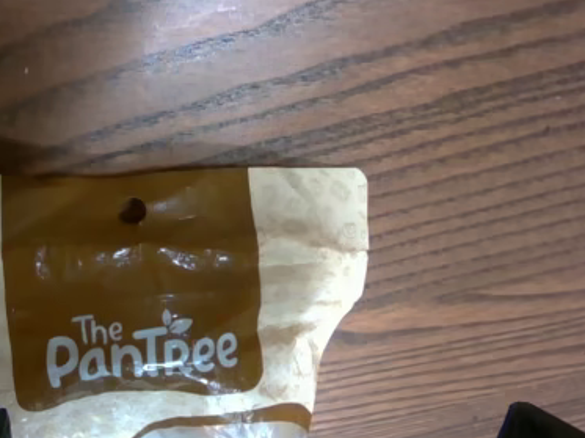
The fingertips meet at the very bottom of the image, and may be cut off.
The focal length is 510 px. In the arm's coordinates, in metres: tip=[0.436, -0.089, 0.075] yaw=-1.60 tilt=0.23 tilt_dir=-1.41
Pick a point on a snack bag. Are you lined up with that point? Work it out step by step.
Snack bag: pixel (124, 302)
Where the gripper would land: (197, 291)
Error right in the picture ≈ -0.020 m
Error up in the picture ≈ -0.001 m
Picture right, in the arm's axes = (cos(yaw), sin(yaw)) = (cos(-1.60), sin(-1.60)) = (-0.029, -1.000)
Picture up, in the arm's axes = (-sin(yaw), cos(yaw)) = (1.000, -0.029)
Move = error right × picture right + error up × picture up = -0.020 × (-0.029, -1.000) + (-0.001) × (1.000, -0.029) = (0.000, 0.020) m
Goal = tip + move = (0.436, -0.089) + (0.000, 0.020) = (0.436, -0.069) m
Length of the move = √(0.000² + 0.020²) = 0.02000 m
Lined up (within 0.02 m)? 0.02000 ≥ 0.02, so no
